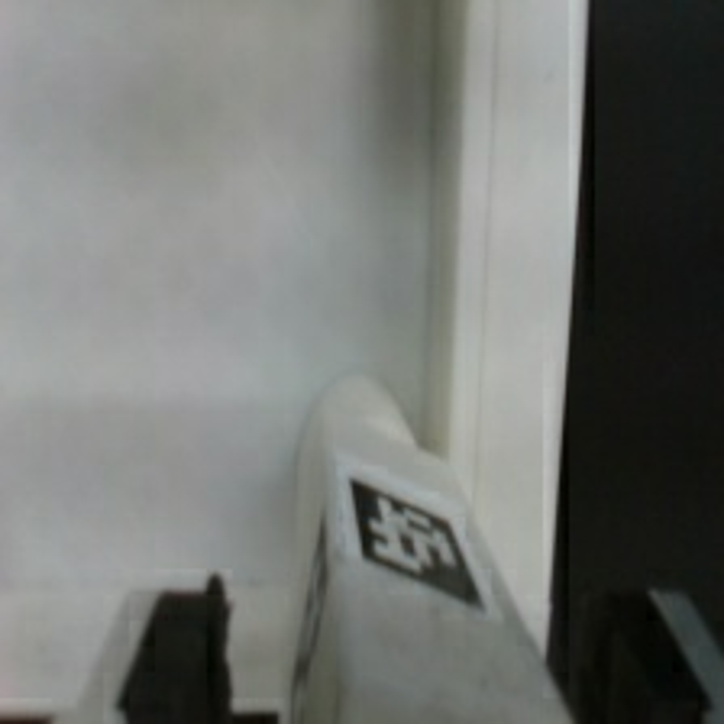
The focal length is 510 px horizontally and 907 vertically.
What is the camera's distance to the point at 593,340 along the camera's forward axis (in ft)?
0.499

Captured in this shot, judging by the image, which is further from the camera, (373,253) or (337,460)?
(373,253)

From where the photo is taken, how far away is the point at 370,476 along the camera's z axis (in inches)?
3.99

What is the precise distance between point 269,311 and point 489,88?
0.065 meters

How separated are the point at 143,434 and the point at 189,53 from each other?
2.28 inches

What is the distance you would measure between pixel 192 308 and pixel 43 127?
43 millimetres

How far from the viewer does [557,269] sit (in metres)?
0.118

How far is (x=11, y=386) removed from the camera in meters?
0.133

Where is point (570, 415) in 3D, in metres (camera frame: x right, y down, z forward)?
(0.061, 0.010, 0.154)

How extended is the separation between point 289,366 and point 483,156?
0.200ft

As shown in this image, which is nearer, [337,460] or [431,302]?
[337,460]

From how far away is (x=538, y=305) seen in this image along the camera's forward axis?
0.118 m

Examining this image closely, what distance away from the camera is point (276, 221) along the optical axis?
13.6 cm

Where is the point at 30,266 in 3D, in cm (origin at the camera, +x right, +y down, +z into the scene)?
(-8.6, -1.3, 13.0)

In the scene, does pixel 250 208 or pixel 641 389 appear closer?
pixel 250 208

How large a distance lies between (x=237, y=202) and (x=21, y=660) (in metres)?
0.082

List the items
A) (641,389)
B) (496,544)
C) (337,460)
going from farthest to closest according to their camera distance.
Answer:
(641,389)
(496,544)
(337,460)

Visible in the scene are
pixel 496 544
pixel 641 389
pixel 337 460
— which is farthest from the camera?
pixel 641 389

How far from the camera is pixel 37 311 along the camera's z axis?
13.2 centimetres

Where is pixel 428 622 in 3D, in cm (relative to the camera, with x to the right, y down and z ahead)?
(0.9, 2.2, 7.5)

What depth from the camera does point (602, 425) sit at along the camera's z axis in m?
0.156

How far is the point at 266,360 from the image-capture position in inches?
5.52

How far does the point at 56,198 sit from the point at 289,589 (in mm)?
84
